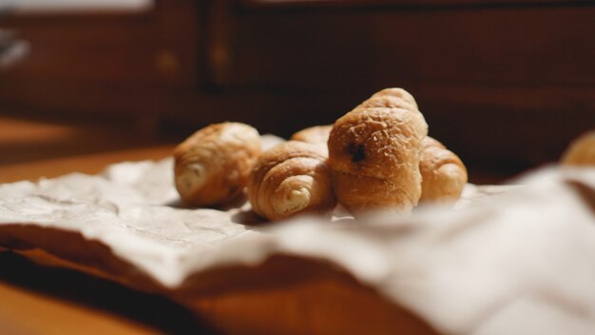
Looking at the baked pastry at (378, 153), how wide is it (cm)? Leave out the unit.
5.6

